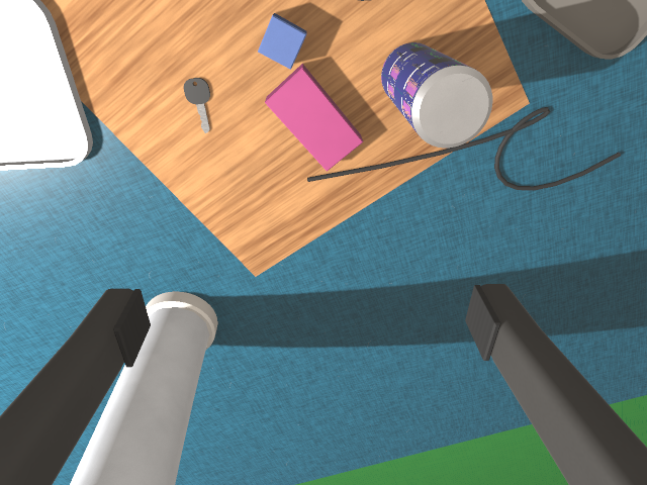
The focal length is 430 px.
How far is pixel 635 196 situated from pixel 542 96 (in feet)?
0.56

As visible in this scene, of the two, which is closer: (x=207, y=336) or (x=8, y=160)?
(x=8, y=160)

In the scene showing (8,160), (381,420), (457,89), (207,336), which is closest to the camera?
(457,89)

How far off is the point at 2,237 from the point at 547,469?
270.5 cm

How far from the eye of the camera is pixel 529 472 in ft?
7.57

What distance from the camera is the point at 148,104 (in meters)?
0.39

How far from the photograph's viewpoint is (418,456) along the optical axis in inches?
86.06

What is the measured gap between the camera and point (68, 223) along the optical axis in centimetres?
45.5

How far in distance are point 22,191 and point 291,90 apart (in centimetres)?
29.7

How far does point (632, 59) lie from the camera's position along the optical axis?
393mm

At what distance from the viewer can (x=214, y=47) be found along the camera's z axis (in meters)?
0.37

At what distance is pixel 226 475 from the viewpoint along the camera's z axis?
70.5cm

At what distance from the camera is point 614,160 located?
1.457 feet

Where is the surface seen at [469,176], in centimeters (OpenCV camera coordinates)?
(15.3, -6.9, 44.6)

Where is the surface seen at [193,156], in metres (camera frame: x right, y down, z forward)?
(-0.129, -0.086, 0.421)

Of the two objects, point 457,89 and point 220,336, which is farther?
point 220,336

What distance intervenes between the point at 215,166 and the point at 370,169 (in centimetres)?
15.6
